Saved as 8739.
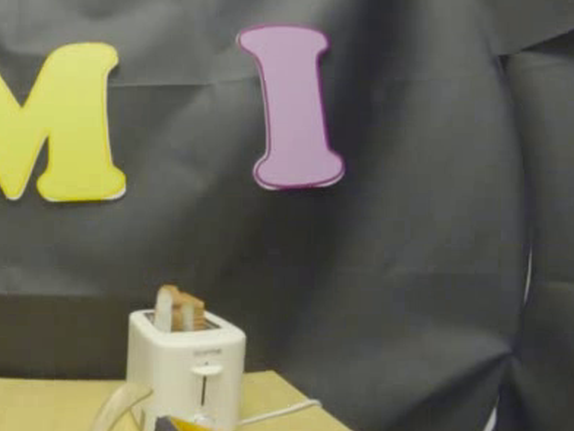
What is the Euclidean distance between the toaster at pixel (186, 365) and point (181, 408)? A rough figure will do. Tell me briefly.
Somewhere around 61 millimeters.
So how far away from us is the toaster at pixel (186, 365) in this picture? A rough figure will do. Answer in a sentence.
That's 540 millimeters.
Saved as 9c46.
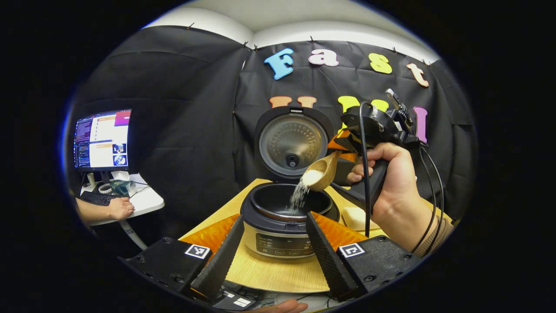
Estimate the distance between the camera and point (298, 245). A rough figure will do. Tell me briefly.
Approximately 192 millimeters.
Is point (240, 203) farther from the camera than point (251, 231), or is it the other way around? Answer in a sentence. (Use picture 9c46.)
My answer is point (240, 203).
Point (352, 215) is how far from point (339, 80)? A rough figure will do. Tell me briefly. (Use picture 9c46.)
Roughly 843 millimeters.
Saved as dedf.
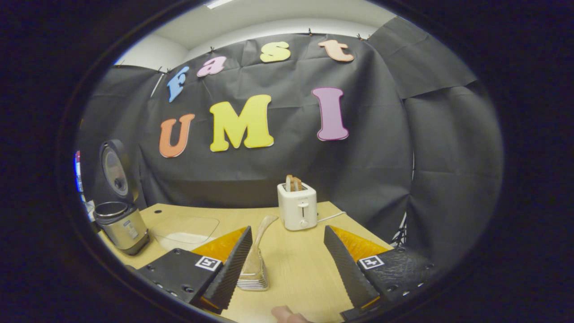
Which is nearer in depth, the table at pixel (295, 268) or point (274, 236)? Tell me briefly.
The table at pixel (295, 268), by the look of it.
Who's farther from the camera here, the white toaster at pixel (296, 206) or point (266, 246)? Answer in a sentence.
That's the white toaster at pixel (296, 206).
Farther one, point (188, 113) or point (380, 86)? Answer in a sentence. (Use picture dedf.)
I'd go with point (188, 113).
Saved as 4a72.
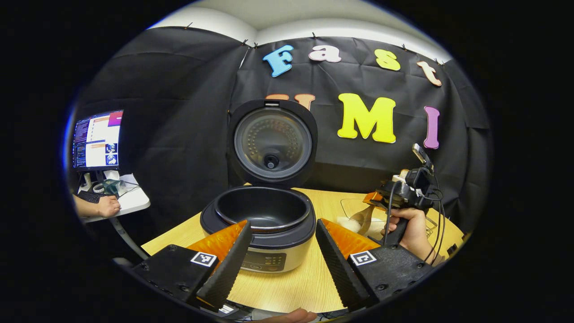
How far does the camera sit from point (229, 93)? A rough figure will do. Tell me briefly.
Around 830 millimeters.
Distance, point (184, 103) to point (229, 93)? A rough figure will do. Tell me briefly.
Roughly 332 millimeters.
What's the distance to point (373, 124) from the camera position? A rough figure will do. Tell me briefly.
Depth: 621 millimeters.
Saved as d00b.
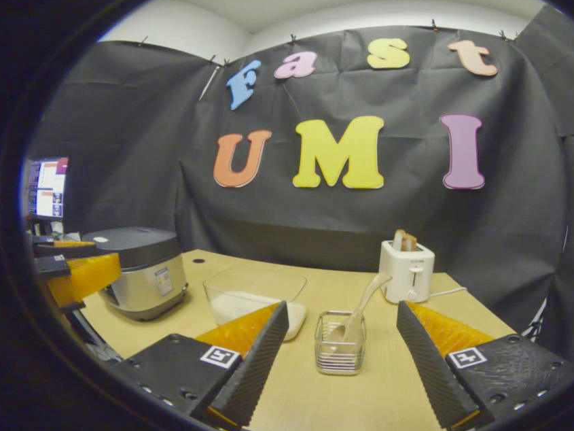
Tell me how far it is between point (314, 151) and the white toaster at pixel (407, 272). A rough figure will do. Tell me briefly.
About 613 millimeters apart.
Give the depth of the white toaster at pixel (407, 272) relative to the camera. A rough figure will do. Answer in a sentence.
It's about 488 millimeters away.
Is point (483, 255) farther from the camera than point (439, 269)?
No.
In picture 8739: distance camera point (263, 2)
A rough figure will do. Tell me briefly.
Looks like 804 millimeters.
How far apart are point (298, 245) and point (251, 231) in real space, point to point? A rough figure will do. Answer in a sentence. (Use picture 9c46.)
That's roughly 87 millimeters.
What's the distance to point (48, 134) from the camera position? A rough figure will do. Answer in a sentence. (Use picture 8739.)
That's 722 millimeters.
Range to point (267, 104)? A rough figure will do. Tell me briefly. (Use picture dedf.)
Close to 660 millimeters.
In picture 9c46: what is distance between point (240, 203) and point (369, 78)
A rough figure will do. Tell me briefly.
About 1086 millimeters, straight-line.
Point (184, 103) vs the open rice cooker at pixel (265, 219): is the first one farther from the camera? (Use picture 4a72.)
Yes.
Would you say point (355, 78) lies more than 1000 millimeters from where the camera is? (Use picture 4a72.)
No.
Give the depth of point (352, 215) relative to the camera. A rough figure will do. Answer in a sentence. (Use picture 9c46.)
It's 360 millimeters away.
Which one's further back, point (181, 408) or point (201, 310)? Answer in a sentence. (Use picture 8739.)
Point (201, 310) lies farther out.
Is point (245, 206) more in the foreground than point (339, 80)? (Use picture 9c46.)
Yes.
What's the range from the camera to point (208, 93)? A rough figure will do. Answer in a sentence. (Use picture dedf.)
It's roughly 702 millimeters from the lens.
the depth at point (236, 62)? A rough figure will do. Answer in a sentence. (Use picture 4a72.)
The depth is 776 millimeters.
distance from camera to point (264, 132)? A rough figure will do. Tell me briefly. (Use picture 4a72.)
Roughly 322 millimeters.
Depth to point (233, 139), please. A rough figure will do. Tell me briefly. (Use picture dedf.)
Roughly 704 millimeters from the viewpoint.
